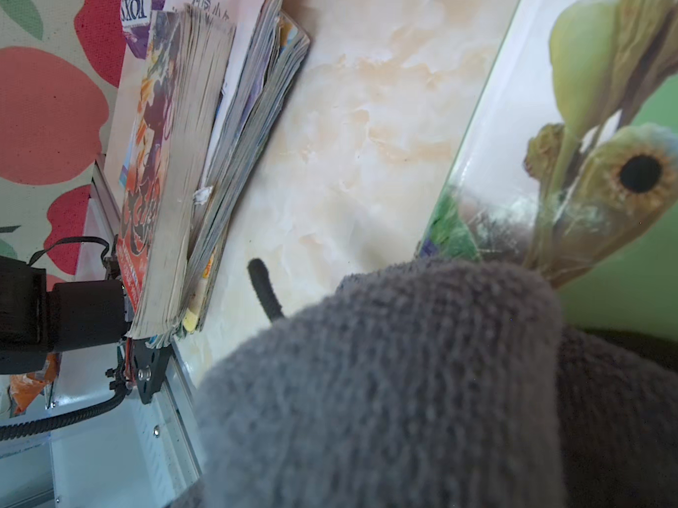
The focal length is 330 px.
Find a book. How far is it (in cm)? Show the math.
Position in the image: (190, 38)
Endpoints: (143, 336), (195, 7)
Apparent size = √((195 − 143)² + (336 − 7)²) = 333 px
True size ≈ 19.9 cm
Distance = focal length × true size / apparent size = 330 × 19.9 / 333 = 19.7 cm
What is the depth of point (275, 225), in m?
0.209
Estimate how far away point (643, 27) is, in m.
0.075
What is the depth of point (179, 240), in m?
0.225
